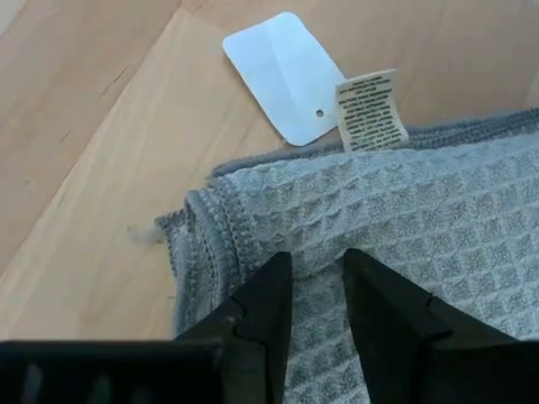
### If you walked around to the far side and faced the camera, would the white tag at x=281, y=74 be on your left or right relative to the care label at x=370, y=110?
Right.

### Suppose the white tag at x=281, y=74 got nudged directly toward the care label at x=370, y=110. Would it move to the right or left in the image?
Right.

